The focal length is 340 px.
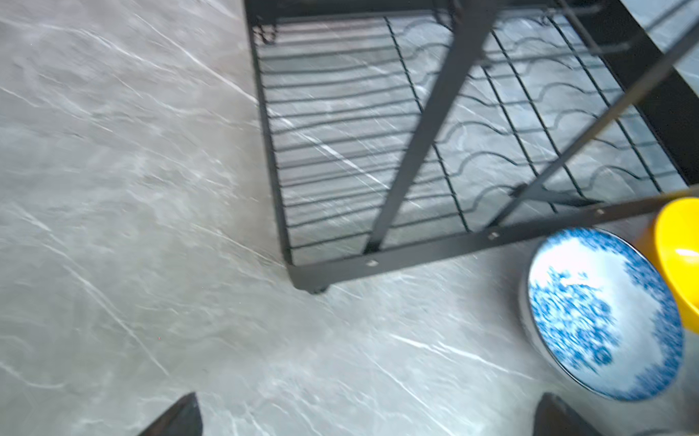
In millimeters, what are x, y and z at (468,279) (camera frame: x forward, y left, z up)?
(300, -106, -50)

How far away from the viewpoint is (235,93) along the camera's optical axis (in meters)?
0.362

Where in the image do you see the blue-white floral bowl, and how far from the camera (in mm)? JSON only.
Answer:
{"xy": [598, 311], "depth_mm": 275}

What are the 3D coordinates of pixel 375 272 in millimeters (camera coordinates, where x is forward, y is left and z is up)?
(286, -22, -42)

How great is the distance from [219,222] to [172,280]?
0.183 ft

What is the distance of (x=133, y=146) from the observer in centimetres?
32.8

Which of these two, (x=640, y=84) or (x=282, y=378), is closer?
(x=640, y=84)

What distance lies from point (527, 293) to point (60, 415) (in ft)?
1.079

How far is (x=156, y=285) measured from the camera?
27.9 cm

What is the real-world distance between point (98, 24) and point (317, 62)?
23.4 cm

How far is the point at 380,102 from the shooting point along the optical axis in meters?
0.369

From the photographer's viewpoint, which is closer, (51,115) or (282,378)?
(282,378)

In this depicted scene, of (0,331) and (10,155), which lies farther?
(10,155)

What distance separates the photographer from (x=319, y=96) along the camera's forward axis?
0.367m

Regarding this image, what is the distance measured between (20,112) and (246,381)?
313 millimetres

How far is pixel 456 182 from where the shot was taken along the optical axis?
336mm

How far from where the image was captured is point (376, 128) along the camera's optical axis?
35.5 cm

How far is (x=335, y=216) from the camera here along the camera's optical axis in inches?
12.31
